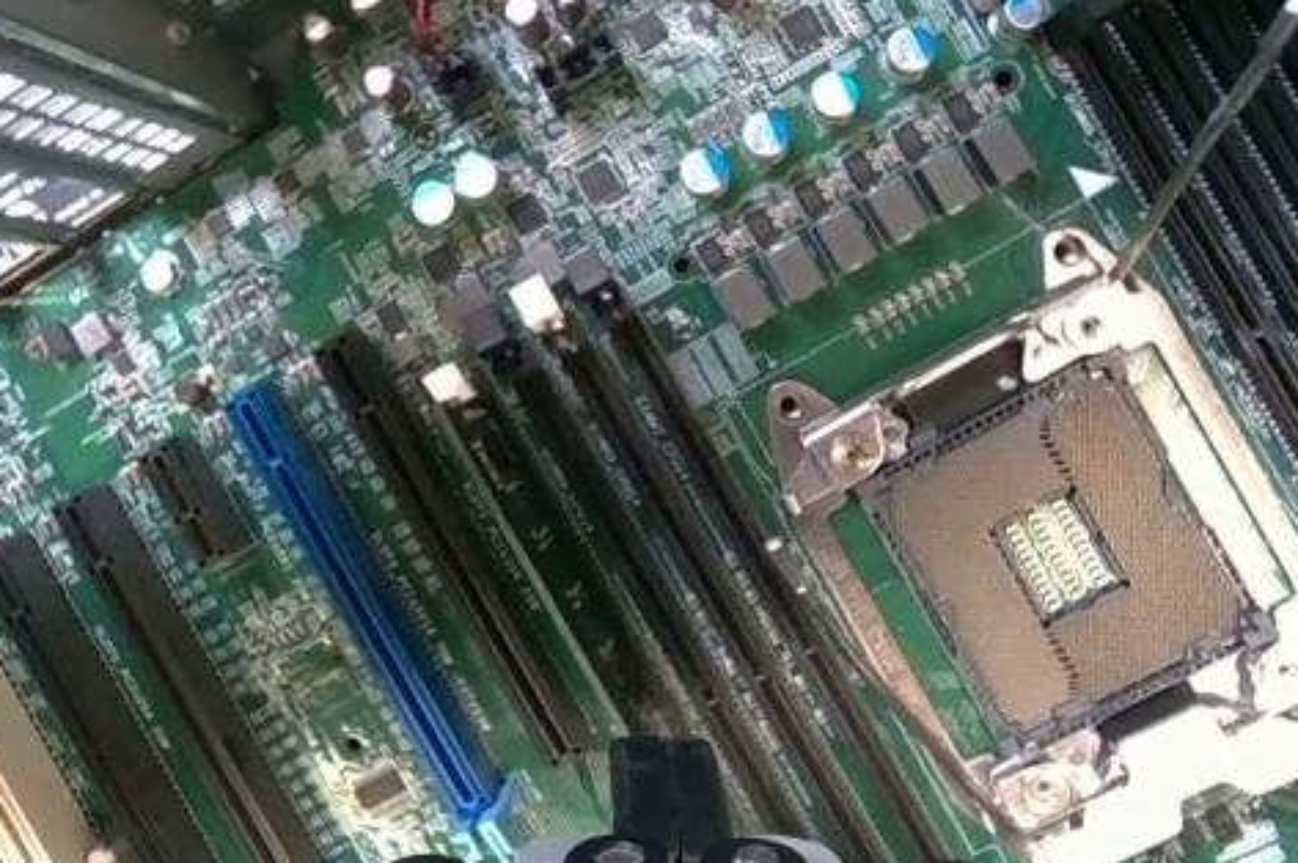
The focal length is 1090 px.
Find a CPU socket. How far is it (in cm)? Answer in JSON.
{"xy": [1060, 556], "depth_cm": 19.7}
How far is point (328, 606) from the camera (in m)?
0.214
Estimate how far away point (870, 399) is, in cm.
19.4
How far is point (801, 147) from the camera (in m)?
0.199
